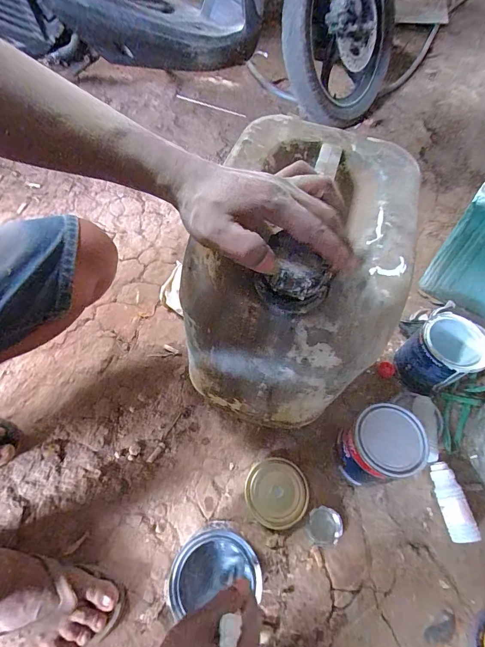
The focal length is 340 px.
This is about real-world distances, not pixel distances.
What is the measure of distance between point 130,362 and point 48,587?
35.8cm

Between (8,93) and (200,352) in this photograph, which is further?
(200,352)

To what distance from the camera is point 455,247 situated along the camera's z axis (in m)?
0.693

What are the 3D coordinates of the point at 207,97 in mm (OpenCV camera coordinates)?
(-128, -834, 1269)

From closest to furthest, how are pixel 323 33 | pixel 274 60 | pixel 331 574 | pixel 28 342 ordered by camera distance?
pixel 28 342
pixel 331 574
pixel 323 33
pixel 274 60

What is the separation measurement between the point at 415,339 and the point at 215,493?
45.6cm

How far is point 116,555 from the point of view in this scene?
52.1 centimetres

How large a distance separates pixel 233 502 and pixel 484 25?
2.243m

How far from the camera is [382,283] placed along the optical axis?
28.7 centimetres

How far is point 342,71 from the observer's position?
115.8 centimetres

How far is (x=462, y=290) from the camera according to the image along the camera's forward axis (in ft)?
2.419

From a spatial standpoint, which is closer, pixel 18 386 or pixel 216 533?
pixel 216 533

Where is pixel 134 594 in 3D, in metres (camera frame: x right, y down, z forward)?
(-0.158, 0.396, 0.502)

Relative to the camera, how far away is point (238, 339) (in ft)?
1.148

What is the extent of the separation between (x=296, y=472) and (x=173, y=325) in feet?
1.221

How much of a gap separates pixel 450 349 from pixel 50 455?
2.520ft

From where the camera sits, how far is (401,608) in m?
0.514

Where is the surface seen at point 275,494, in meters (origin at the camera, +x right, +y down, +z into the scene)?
(0.055, 0.281, 0.565)

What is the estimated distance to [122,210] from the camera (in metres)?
0.933

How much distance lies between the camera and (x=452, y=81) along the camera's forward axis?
1.296 m

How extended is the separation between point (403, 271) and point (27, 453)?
0.638m

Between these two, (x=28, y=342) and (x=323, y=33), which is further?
(x=323, y=33)

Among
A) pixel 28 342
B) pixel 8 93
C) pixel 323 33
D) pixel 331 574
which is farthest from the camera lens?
pixel 323 33
